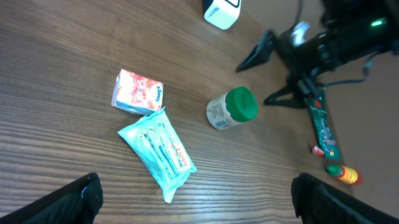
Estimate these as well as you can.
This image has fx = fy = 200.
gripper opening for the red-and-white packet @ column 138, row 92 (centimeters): 7
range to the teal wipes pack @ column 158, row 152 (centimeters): 29
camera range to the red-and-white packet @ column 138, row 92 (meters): 0.30
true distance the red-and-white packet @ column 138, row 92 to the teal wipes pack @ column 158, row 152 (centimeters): 10
